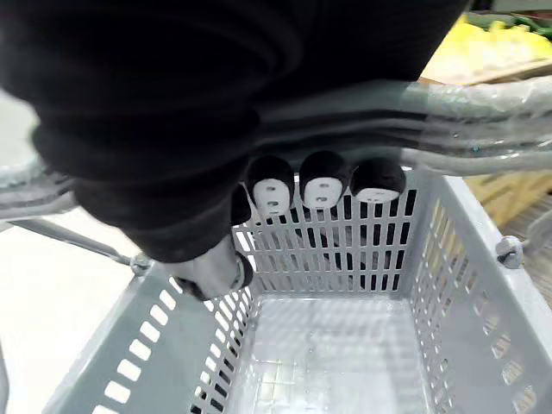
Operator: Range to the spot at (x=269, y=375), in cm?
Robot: Approx. 32.8 cm.
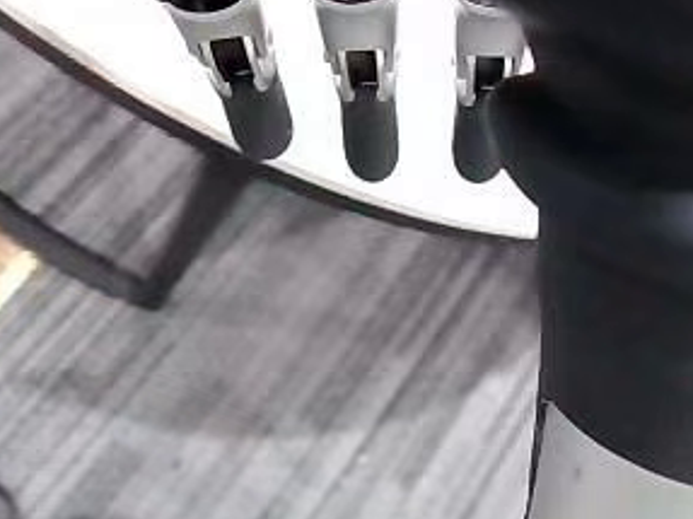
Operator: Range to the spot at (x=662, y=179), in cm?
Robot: Approx. 6.0 cm.
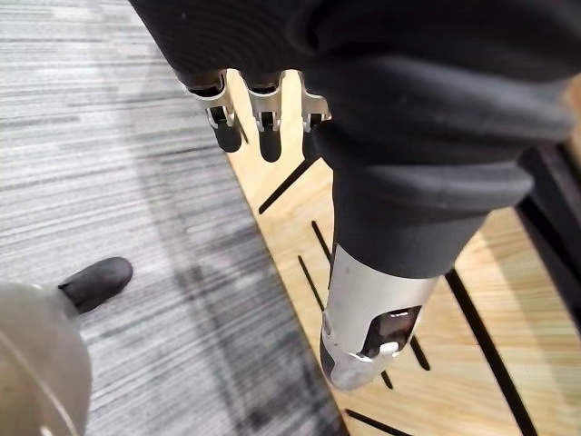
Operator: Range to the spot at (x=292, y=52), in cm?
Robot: Approx. 6.3 cm.
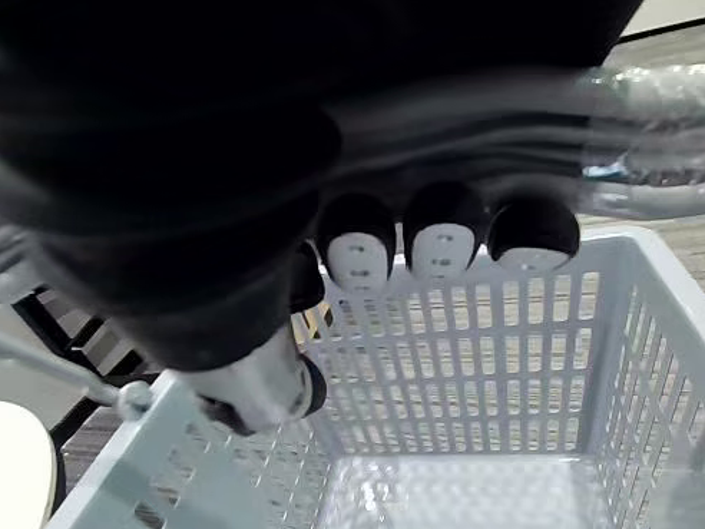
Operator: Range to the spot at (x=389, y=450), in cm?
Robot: Approx. 37.1 cm.
